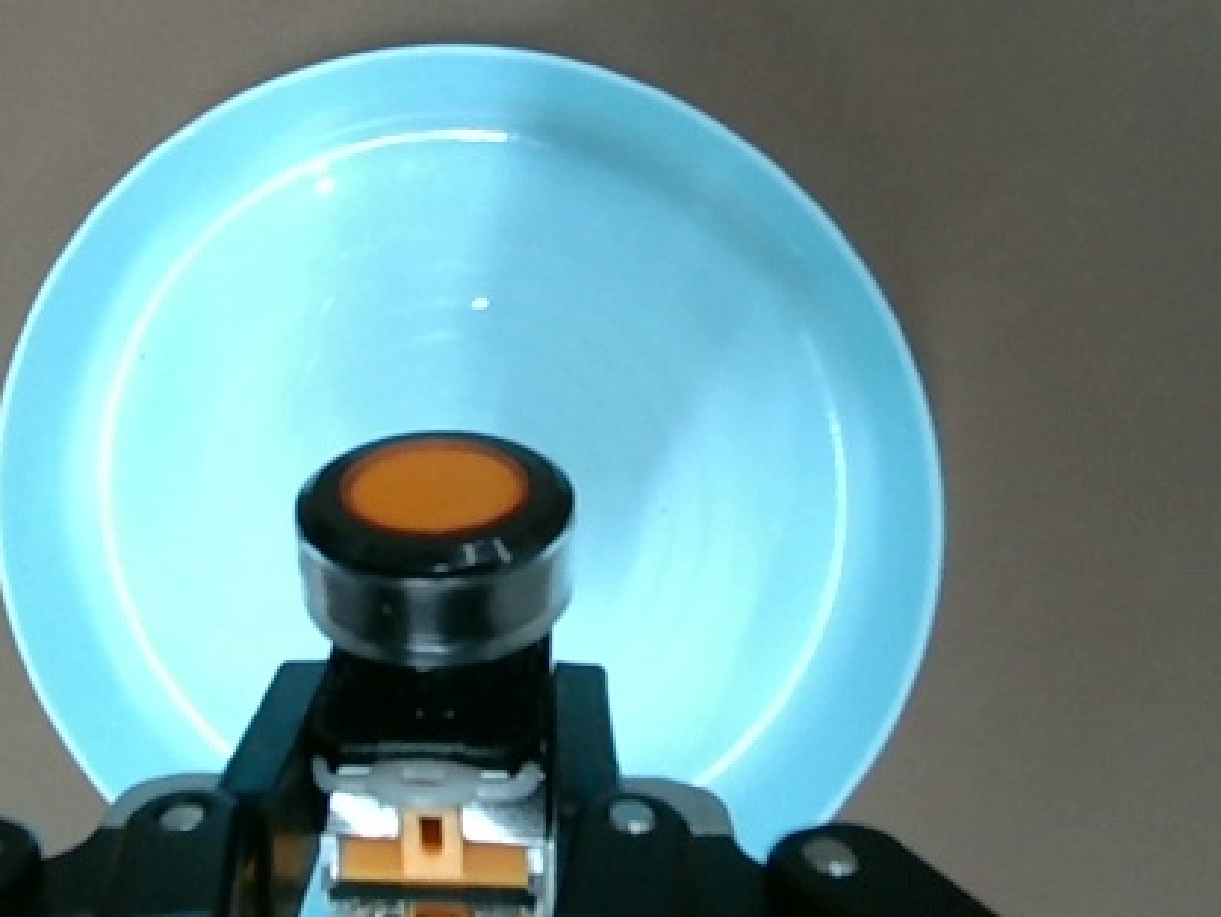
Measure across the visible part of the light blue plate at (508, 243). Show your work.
True size ≈ 18.2 cm
Edges: (5, 398), (937, 475)
Size in pixels = √((937 - 5)² + (475 - 398)²) = 935 px
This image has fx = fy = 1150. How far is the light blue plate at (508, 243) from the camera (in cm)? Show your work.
Distance = focal length × true size / size in pixels = 1150 × 18.2 / 935 = 22.4 cm
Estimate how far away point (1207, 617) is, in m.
0.233
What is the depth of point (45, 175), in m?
0.239
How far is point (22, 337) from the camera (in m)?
0.223
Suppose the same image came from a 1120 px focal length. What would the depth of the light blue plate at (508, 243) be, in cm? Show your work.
Distance = focal length × true size / size in pixels = 1120 × 18.2 / 935 = 21.8 cm
